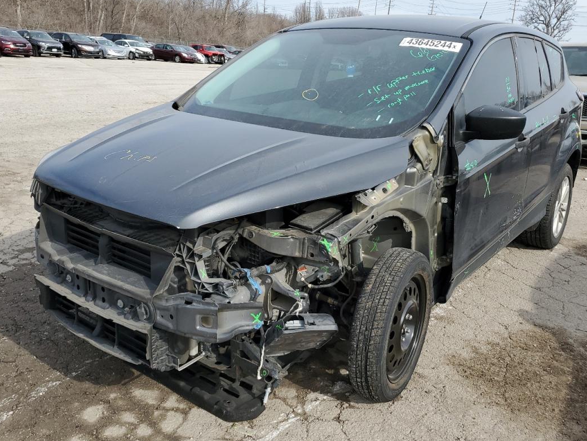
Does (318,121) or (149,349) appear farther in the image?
(318,121)

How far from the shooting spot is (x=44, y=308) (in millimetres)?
3056

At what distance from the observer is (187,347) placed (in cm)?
250

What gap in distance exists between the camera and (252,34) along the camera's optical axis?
7713cm

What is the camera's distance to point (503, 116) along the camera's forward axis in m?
3.20

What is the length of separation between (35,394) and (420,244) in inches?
88.2

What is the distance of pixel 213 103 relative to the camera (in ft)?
12.3

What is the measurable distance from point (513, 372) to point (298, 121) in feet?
6.51

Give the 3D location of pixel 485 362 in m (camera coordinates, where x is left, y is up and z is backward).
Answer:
(-1.19, -0.88, -3.63)

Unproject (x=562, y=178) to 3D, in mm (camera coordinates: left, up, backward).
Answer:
(-2470, 385, -5327)

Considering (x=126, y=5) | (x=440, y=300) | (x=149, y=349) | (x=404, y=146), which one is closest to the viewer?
(x=149, y=349)

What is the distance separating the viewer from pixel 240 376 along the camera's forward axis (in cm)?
261

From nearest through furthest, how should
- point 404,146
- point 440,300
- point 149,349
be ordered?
point 149,349 < point 404,146 < point 440,300

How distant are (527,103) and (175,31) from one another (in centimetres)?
7028

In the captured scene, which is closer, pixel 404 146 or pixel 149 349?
pixel 149 349

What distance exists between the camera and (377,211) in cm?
279

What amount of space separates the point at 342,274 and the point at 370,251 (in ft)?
1.61

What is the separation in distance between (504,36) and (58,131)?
8.52 metres

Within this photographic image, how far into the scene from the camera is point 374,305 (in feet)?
9.11

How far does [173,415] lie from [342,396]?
35.7 inches

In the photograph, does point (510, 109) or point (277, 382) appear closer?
point (277, 382)

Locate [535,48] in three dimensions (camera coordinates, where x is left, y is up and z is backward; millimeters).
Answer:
(-1956, 1389, -4643)

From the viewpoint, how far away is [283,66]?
3.92m
